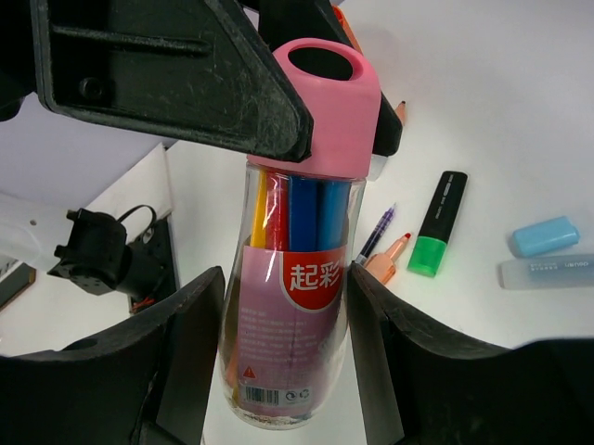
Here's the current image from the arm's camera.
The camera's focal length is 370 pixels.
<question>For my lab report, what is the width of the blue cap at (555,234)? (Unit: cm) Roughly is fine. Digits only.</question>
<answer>2</answer>
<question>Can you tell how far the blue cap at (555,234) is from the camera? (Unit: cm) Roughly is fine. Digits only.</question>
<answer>27</answer>
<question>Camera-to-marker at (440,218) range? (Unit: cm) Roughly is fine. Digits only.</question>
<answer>33</answer>
